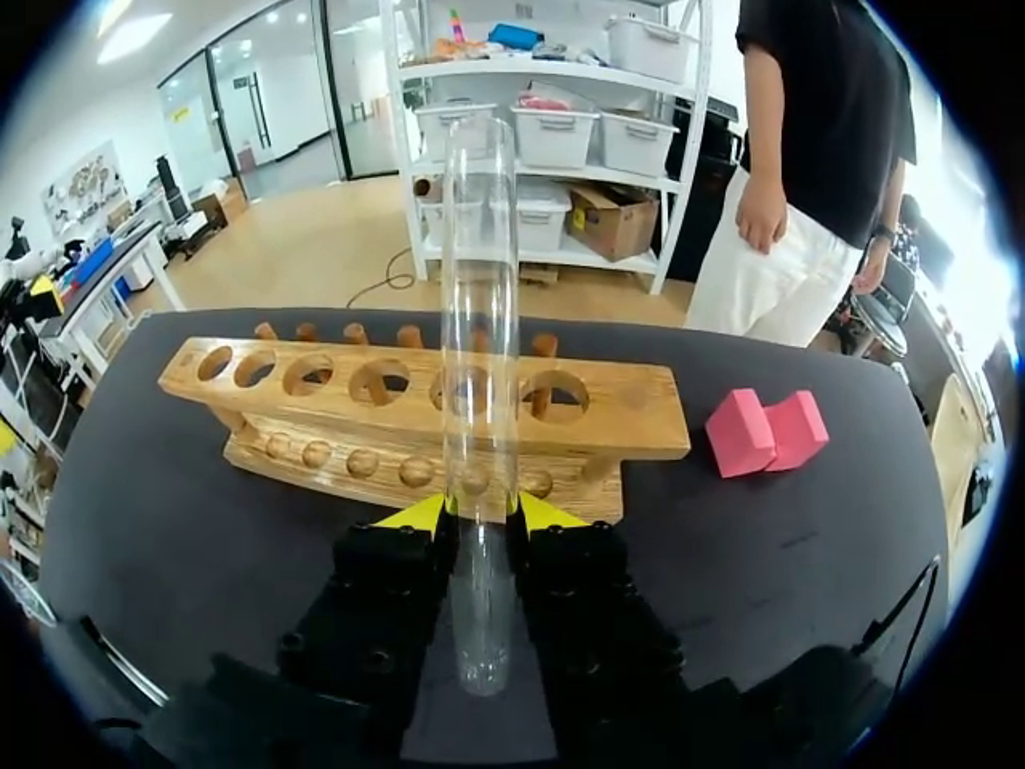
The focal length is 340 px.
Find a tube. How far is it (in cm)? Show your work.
Position in the image: (478, 257)
Edges: (442, 406), (516, 406)
Apparent size = 516 - 442 = 74 px
Actual size ~ 2.0 cm
Distance = focal length * actual size / apparent size = 340 * 2.0 / 74 = 9.2 cm
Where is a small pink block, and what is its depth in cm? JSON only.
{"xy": [739, 428], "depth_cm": 15.5}
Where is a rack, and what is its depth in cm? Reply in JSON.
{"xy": [574, 255], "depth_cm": 138.4}
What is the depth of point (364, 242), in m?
1.910
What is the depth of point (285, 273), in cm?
177.1
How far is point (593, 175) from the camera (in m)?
1.080
